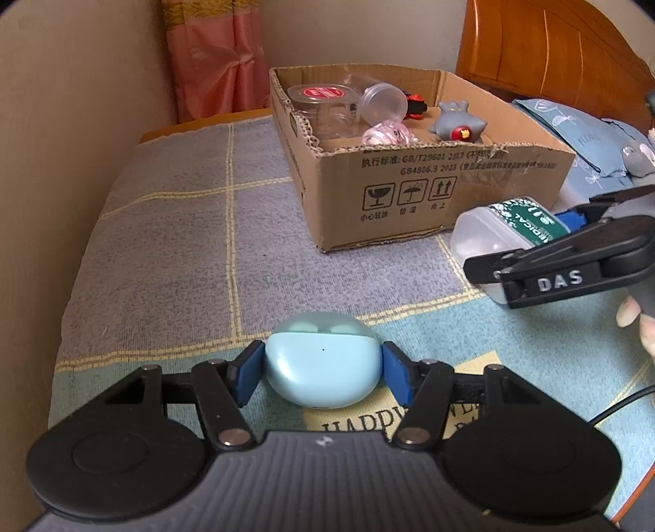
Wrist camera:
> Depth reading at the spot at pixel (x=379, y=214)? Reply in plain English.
192 millimetres from the camera.
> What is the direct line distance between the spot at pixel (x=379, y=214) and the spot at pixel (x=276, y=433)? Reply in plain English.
Roughly 158 millimetres.
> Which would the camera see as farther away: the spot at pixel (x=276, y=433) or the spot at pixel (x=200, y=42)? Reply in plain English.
It would be the spot at pixel (x=200, y=42).
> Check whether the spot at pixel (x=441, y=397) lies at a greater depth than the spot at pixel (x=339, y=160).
No
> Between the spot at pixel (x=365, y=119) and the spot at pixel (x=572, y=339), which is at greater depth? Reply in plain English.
The spot at pixel (x=365, y=119) is the more distant one.
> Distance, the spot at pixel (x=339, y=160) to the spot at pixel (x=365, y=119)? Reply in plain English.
184 millimetres
